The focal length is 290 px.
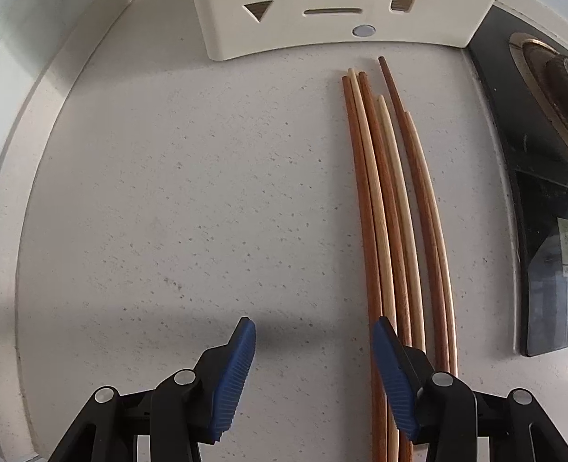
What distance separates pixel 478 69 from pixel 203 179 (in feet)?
0.72

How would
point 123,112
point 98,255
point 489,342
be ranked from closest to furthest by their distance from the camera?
point 489,342
point 98,255
point 123,112

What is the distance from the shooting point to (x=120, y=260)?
13.7 centimetres

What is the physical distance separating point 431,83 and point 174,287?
20.5 cm

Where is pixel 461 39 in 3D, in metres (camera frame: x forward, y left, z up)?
(0.156, -0.134, 0.159)

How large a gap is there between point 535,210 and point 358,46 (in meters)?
0.17

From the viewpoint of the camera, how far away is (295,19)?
141 millimetres

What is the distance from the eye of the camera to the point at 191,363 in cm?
12.3

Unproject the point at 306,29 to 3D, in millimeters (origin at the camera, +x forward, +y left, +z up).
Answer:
(150, -11, 130)

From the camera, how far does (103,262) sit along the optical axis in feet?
0.45

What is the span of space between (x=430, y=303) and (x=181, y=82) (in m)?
0.20

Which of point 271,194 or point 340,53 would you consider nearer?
point 271,194

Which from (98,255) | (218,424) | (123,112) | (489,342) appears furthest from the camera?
(123,112)

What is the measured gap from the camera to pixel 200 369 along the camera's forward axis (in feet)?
0.26

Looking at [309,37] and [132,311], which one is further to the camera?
[309,37]

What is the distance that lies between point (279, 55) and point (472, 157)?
14.1 centimetres

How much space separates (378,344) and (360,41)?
0.19m

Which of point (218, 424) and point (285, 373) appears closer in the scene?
point (218, 424)

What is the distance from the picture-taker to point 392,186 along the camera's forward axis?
13.8cm

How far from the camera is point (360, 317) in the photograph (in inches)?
4.95

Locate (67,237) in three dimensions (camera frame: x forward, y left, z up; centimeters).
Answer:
(14.1, 13.6, -0.1)

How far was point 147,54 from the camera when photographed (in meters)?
0.17

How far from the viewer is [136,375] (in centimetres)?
12.1
